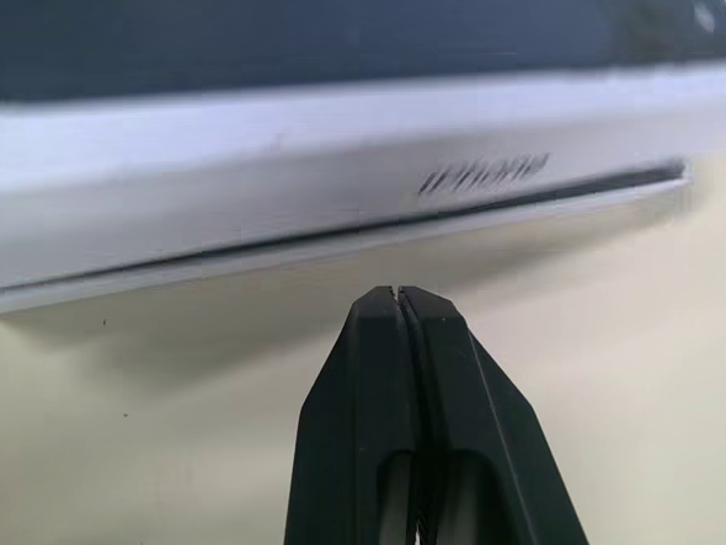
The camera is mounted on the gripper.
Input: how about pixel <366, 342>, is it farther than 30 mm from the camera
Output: yes
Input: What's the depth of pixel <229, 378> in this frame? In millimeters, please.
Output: 108 mm
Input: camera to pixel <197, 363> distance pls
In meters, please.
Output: 0.106 m
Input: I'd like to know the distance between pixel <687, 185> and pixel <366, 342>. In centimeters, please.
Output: 15.1 cm
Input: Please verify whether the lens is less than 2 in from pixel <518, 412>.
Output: no
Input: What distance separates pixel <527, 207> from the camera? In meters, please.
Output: 0.141 m
